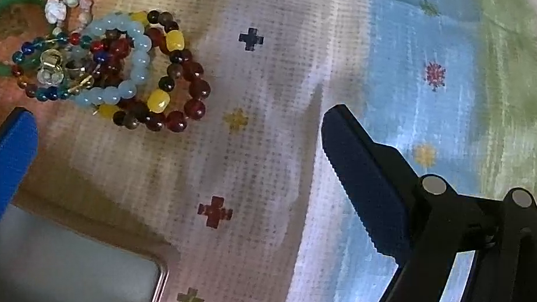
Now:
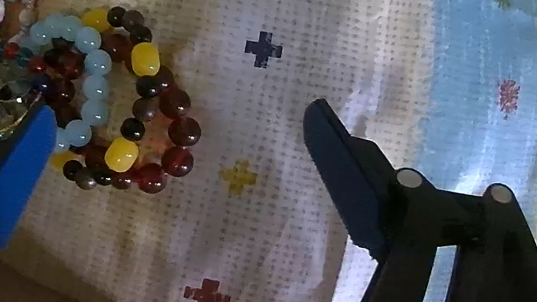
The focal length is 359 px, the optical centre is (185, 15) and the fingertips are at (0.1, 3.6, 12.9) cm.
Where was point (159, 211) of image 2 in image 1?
[181, 147]
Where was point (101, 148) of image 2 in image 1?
[142, 99]
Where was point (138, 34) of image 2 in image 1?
[170, 26]
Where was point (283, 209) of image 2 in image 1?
[267, 141]
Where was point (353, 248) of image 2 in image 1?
[320, 173]
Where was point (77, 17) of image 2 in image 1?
[127, 15]
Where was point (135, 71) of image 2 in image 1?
[168, 49]
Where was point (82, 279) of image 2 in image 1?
[120, 206]
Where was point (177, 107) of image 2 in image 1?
[194, 73]
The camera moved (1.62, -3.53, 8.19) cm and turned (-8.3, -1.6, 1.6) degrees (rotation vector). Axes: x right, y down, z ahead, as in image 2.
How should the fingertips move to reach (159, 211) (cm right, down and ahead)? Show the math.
Match in image 1: (181, 147)
Lens distortion: too large to triangulate
Depth ≈ 13.7 cm
Right of the camera ≈ -1.1 cm
Down from the camera ≈ 8.4 cm
From the fingertips = (right, down, depth) - fingertips = (-1.1, 8.4, 13.7) - (0.1, 3.6, 12.9) = (-1.2, 4.8, 0.8) cm
Between the fingers? no
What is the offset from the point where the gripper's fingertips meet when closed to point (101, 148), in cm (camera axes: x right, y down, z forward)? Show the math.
Match in image 1: (142, 99)
Lens distortion: large, but it has little effect on this depth
Without the rotation = (142, 99) rotated by (8.3, 1.6, -1.6) degrees = (155, 46)
Shift in y = 46 - 148 = -102 px
Pixels from centre = 46 - 15 = 31 px
Depth = (focal length × move down - pixels from centre × move ahead) / shift = (359 × (-3.53) - 31 × 8.19) / (-102) = (-1267.27 - 253.89) / (-102) = -1521.16 / (-102) = 14.9 cm
Right of the camera ≈ -3.7 cm
Down from the camera ≈ 5.9 cm
From the fingertips = (right, down, depth) - fingertips = (-3.7, 5.9, 14.9) - (0.1, 3.6, 12.9) = (-3.8, 2.3, 2.0) cm
Between the fingers? no
